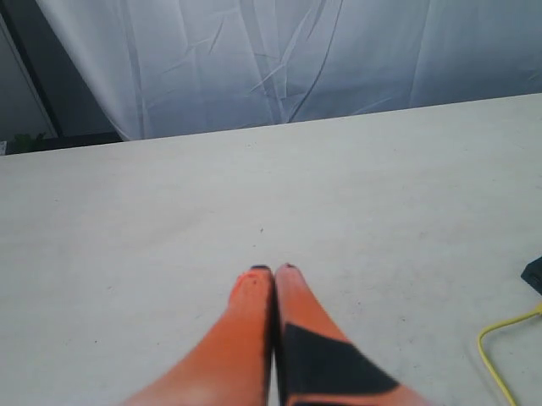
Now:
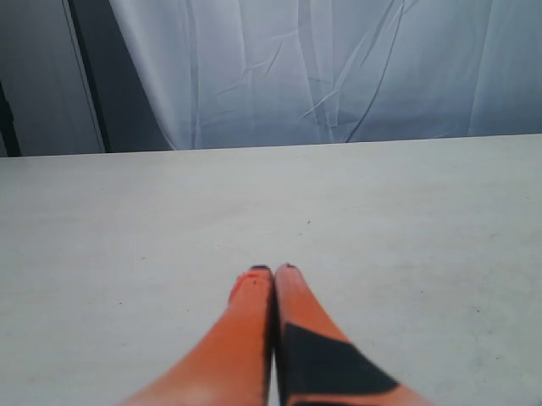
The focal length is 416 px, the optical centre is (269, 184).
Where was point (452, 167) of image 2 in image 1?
[392, 151]
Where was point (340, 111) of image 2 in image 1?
[289, 83]
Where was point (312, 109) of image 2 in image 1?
[260, 83]
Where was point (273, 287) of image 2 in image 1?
on the gripper
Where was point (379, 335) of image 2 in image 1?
hidden
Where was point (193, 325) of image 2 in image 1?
[165, 359]
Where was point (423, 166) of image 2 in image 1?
[366, 151]
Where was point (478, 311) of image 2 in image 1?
[404, 319]
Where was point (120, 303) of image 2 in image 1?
[96, 341]
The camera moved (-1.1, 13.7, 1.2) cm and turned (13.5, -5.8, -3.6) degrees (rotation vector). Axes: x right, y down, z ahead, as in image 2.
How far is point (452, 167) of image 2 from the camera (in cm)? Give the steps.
In image 1: (392, 151)
Lens distortion: small
Without the rotation = (392, 151) rotated by (-13.5, 5.8, 3.6) degrees = (440, 260)
Parallax in y = 260 - 167 = 93 px
Pixels from centre = 260 - 184 = 76 px
Depth = (focal length × move down - pixels from centre × move ahead) / parallax = (416 × 13.7 - 76 × 1.2) / 93 = (5699.2 - 91.2) / 93 = 5608 / 93 = 60.3 cm
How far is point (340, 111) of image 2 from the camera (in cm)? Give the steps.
In image 1: (289, 83)
Lens distortion: small
Without the rotation = (289, 83) rotated by (-13.5, 5.8, 3.6) degrees = (334, 185)
Parallax in y = 185 - 111 = 74 px
Pixels from centre = 185 - 184 = 1 px
Depth = (focal length × move down - pixels from centre × move ahead) / parallax = (416 × 13.7 - 1 × 1.2) / 74 = (5699.2 - 1.2) / 74 = 5698 / 74 = 77.0 cm
